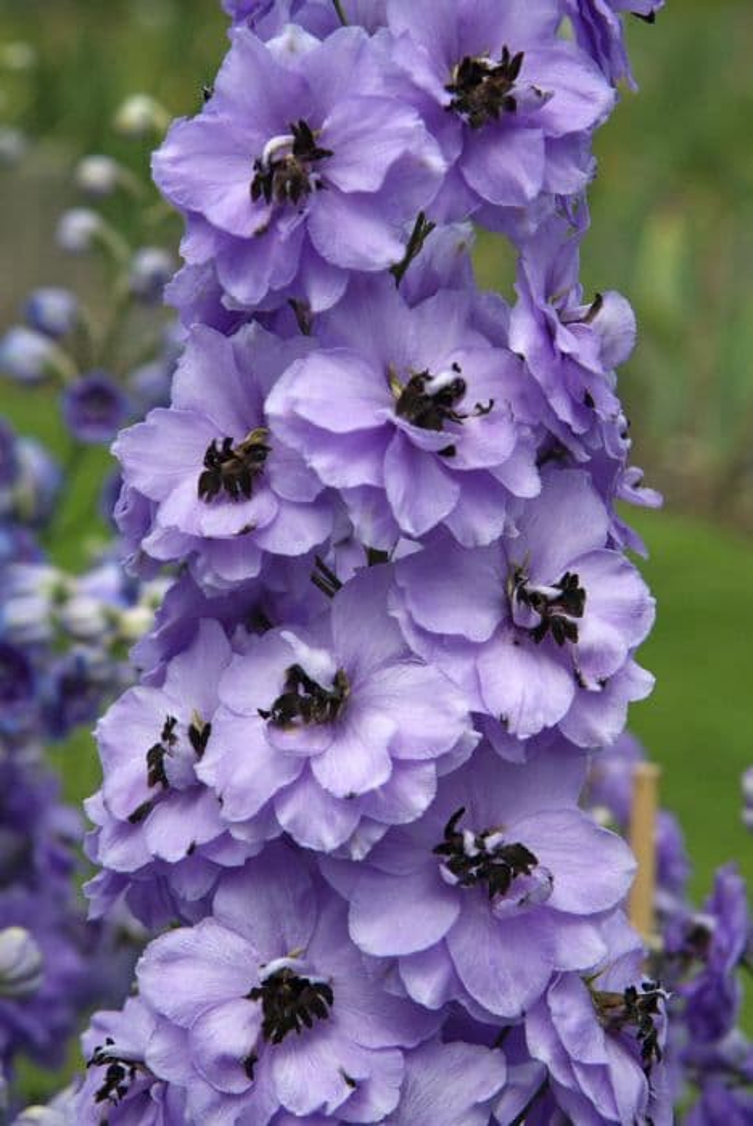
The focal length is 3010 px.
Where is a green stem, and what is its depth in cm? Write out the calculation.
Position in the image: (412, 246)
Edges: (395, 282), (427, 219)
Size in pixels = √((427 - 395)² + (282 - 219)²) = 71 px
Real size ≈ 1.4 cm
Depth = focal length × real size / size in pixels = 3010 × 1.4 / 71 = 59.4 cm
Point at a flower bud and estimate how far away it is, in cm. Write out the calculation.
Position in the image: (94, 409)
Edges: (94, 372), (95, 444)
Size in pixels = √((95 - 94)² + (444 - 372)²) = 72 px
Real size ≈ 2.6 cm
Depth = focal length × real size / size in pixels = 3010 × 2.6 / 72 = 108.7 cm
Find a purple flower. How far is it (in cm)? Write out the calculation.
Position in the image: (161, 789)
Edges: (145, 920), (200, 624)
Size in pixels = √((200 - 145)² + (920 - 624)²) = 301 px
Real size ≈ 5.9 cm
Depth = focal length × real size / size in pixels = 3010 × 5.9 / 301 = 59.0 cm
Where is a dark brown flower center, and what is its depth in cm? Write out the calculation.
Position in the image: (166, 752)
Edges: (129, 819), (197, 713)
Size in pixels = √((197 - 129)² + (819 - 713)²) = 126 px
Real size ≈ 2.4 cm
Depth = focal length × real size / size in pixels = 3010 × 2.4 / 126 = 57.3 cm
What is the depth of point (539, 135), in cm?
57.1
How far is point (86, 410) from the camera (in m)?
1.090
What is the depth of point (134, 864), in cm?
58.5
